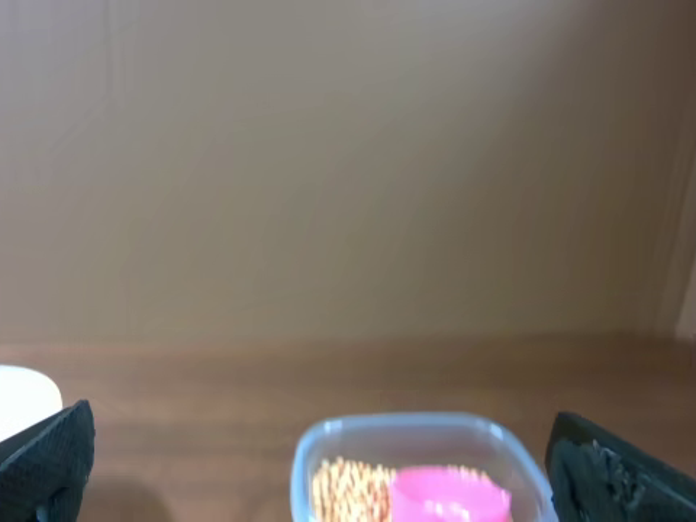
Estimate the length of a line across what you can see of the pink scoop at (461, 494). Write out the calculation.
Real size: about 7.7 cm
Edges: (390, 494), (509, 494)
Size in pixels = 509 - 390 = 119 px
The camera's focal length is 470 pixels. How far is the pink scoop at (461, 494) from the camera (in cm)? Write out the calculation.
Distance = focal length * real size / size in pixels = 470 * 7.7 / 119 = 30.4 cm
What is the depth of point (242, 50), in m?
0.54
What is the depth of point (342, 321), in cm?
64.7
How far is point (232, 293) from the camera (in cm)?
62.7
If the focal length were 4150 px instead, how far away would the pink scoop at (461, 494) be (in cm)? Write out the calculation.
Distance = focal length * real size / size in pixels = 4150 * 7.7 / 119 = 268.5 cm
